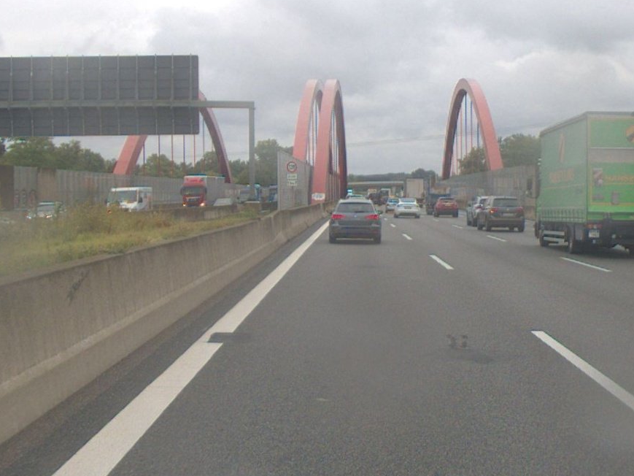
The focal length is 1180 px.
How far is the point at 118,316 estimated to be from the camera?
11230 mm

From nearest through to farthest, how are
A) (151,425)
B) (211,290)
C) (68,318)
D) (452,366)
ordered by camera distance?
(151,425) < (68,318) < (452,366) < (211,290)

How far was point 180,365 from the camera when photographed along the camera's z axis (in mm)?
10830

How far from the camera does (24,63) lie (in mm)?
77741

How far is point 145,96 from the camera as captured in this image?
254ft

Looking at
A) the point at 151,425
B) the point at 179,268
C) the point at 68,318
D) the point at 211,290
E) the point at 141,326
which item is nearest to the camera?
the point at 151,425

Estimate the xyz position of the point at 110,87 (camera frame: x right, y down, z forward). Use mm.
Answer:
(-13491, -9375, 77682)

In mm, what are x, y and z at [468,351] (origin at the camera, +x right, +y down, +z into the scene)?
(1515, 1077, 11753)

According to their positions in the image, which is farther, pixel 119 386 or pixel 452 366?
pixel 452 366

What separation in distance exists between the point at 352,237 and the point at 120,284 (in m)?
25.5

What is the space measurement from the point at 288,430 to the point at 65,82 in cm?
7245

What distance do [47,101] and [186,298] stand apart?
65109 mm

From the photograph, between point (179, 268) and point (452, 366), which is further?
point (179, 268)

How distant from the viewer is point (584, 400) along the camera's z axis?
9061 mm

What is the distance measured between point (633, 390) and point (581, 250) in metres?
23.9

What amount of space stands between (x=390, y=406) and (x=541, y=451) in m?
1.74

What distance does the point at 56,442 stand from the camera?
24.4 ft

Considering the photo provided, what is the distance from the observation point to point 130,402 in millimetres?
8873

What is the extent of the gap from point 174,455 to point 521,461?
2.04m

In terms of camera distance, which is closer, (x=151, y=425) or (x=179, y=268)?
(x=151, y=425)

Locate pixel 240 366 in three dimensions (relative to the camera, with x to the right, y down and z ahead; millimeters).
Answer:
(-691, 1107, 10784)

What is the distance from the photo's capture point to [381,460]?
6.92 m

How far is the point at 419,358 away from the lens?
37.2 ft
